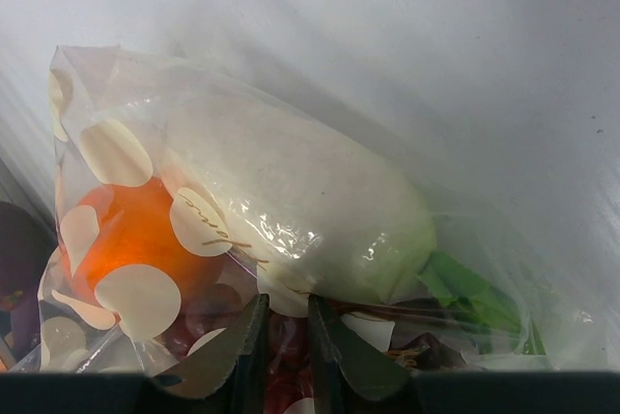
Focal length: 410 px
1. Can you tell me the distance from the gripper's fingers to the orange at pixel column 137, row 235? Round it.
6 cm.
